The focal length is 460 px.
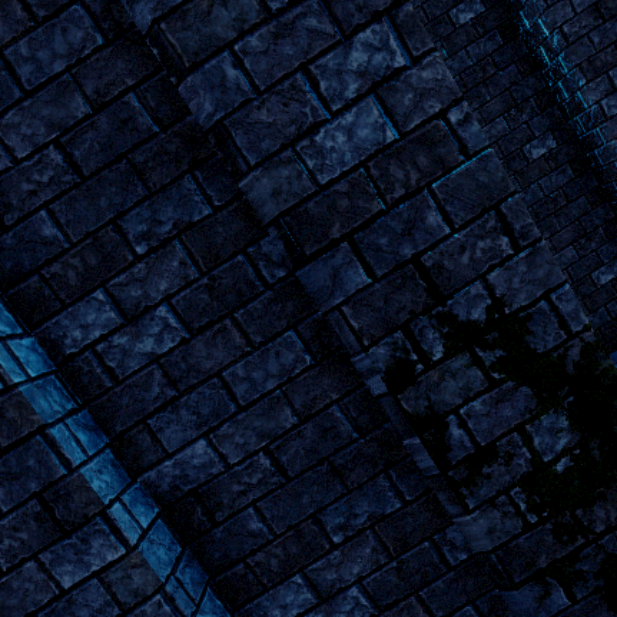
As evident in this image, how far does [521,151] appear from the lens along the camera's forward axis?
15.3 feet

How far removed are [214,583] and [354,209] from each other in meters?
1.73

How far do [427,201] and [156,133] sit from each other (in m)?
1.12

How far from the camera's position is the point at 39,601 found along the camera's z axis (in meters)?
1.79

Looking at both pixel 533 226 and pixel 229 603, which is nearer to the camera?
pixel 533 226

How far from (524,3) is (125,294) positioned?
15.3ft

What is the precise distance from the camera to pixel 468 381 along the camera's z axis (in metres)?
1.63

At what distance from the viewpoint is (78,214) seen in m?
1.97

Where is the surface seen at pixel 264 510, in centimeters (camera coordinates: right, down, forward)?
(-19, 89, 201)

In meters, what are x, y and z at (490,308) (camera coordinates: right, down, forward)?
(0.66, 0.00, 1.60)

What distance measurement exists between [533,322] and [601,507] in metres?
0.78

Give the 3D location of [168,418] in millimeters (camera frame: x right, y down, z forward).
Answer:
(-586, 473, 2009)

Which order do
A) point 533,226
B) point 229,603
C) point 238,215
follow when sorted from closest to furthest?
point 533,226 → point 238,215 → point 229,603

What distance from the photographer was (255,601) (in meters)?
2.05

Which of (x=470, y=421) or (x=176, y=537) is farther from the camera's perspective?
(x=176, y=537)

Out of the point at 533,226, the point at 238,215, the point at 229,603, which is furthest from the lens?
the point at 229,603

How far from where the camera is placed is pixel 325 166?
63.2 inches

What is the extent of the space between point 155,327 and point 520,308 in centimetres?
146

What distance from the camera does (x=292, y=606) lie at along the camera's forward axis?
2.04 meters

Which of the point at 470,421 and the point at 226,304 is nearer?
the point at 470,421

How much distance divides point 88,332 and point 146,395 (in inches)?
13.9

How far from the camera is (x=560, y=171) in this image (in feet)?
15.3

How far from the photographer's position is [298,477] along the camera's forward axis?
199 centimetres
